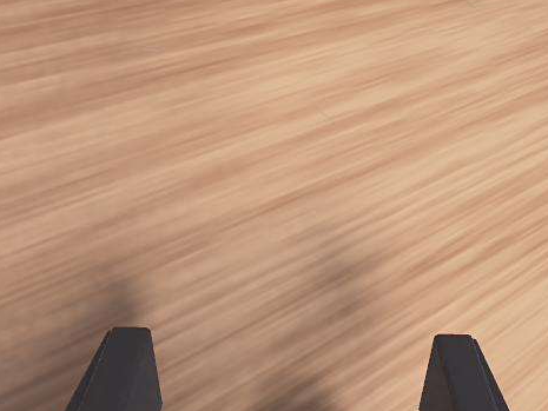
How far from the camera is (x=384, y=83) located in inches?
7.07

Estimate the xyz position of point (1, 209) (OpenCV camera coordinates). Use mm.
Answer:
(-63, 1, 130)

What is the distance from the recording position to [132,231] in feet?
0.453

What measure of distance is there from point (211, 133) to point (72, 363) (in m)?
0.068

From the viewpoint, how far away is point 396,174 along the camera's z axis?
170mm

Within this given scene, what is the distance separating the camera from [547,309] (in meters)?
0.176

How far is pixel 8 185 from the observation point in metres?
0.132

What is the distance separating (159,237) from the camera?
14.0cm

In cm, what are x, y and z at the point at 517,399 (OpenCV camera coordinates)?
(7.4, 5.9, 16.2)

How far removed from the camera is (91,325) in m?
0.129

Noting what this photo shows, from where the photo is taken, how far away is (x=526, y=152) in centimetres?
19.3

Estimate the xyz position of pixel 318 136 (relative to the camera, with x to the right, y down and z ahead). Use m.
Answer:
(0.014, -0.021, 0.165)

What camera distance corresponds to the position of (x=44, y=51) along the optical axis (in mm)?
144
